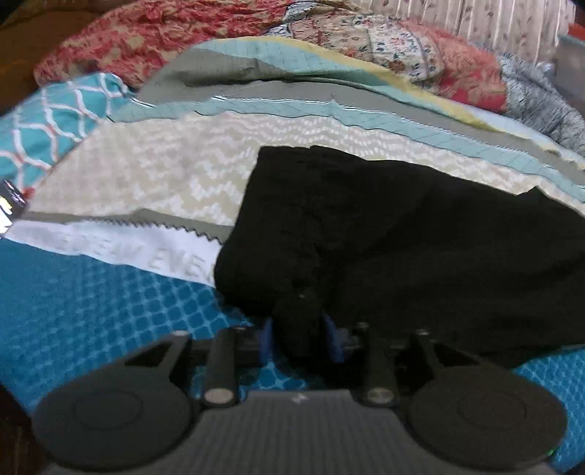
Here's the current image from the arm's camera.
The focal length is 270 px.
[request] Work out how far pixel <91, 210> is from the camera's viewpoint. Round it. Write numbers in words.
[reply] twenty-four centimetres
[request] Work out how far pixel <128, 372> is from the camera's viewpoint. Round it. Write numbers in words.
[reply] six centimetres
[request] Work out how far pixel <235, 407> is from the camera's viewpoint. Round it. Write numbers in words.
[reply] five centimetres
[request] Work out how far pixel <463, 65> is from the camera's viewpoint. Round it. Write numbers in words.
[reply] forty-seven centimetres
[request] Work out how far pixel <521, 188> is from the camera's viewpoint. Round it. Write numbers in words.
[reply] thirty-one centimetres
[request] Work out how far pixel <143, 136> is from the camera's viewpoint. Round it. Write numbers in words.
[reply] thirty-six centimetres
[request] Tell me the distance from the viewpoint to pixel <197, 257>. Round it. Write numbers in words.
[reply] nineteen centimetres
[request] Judging from the image, how far is pixel <463, 65> from pixel <235, 407>? Round it. Write numbers in words.
[reply] seventy-seven centimetres
